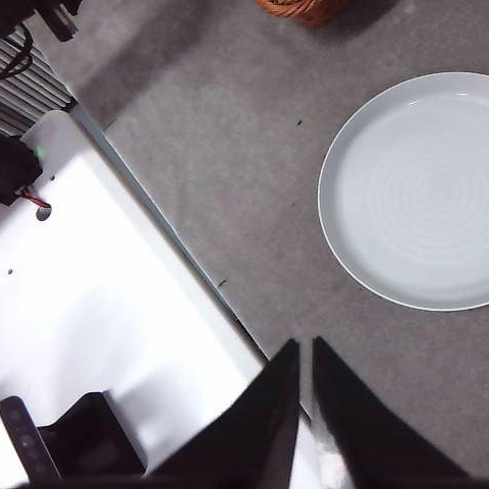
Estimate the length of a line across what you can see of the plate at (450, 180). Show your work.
Actual span ≈ 18.4 cm
Opposite edges: (449, 72), (449, 310)
Apparent span = 310 − 72 = 238 px
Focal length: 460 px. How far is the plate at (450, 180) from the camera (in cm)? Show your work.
Distance = focal length × actual span ÷ apparent span = 460 × 18.4 ÷ 238 = 35.6 cm
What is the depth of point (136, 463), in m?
0.374
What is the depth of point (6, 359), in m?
0.449
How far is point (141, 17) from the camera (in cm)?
50.7
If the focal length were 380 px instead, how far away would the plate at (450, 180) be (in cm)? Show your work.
Distance = focal length × actual span ÷ apparent span = 380 × 18.4 ÷ 238 = 29.4 cm
